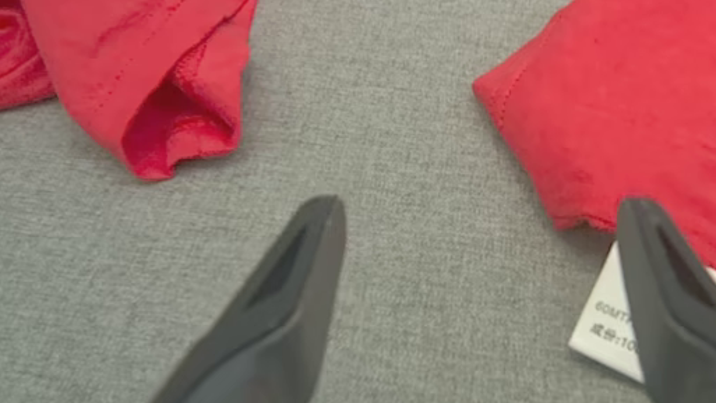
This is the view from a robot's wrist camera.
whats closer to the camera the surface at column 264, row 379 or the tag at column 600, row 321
surface at column 264, row 379
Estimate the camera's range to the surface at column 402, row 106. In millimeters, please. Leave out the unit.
215
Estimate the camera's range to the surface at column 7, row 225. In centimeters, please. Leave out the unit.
19.7
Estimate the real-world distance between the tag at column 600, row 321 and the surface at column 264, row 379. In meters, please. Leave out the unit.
0.100
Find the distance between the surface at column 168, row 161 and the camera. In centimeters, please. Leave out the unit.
20.1
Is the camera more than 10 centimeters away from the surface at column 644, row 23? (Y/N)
Y.
